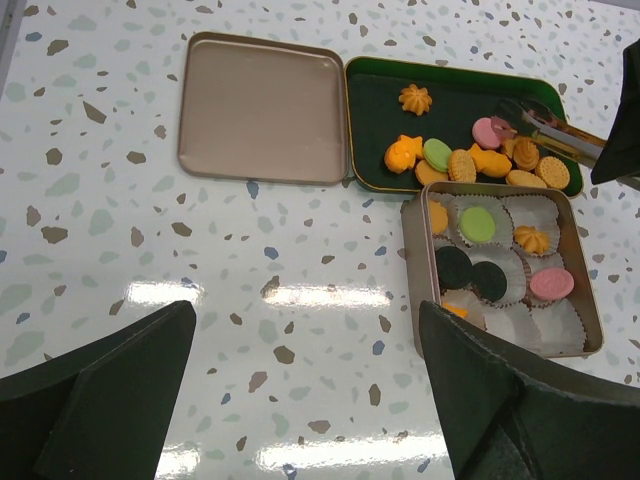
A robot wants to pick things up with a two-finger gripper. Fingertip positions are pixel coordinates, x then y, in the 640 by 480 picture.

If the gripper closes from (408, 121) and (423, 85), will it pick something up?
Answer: Yes

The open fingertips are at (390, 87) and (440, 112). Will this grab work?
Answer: Yes

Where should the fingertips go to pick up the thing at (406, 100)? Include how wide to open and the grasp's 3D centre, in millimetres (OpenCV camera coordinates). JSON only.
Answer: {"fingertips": [[405, 82], [422, 122]], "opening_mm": 62, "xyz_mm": [113, -182, 501]}

